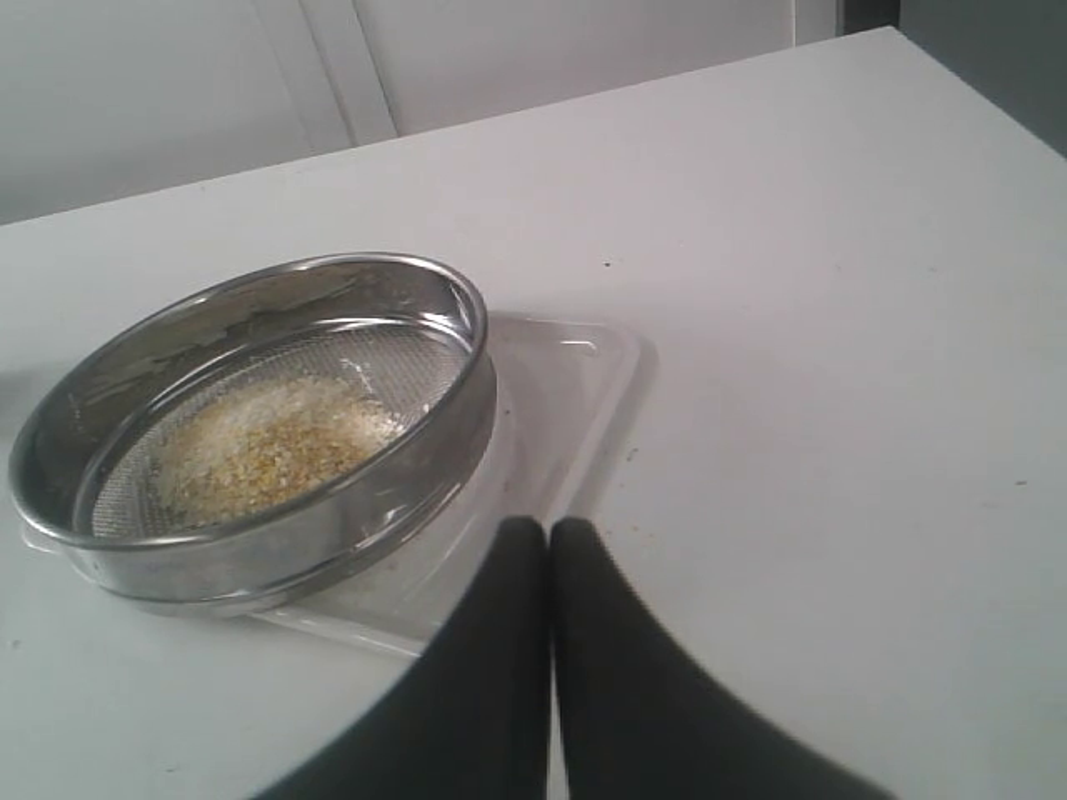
1. Suppose a half-photo thumbnail must include the sieve. Which half, right or left, should it show?
Left.
2. Which side of centre, left or right, is the only one the sieve is absent from?
Right.
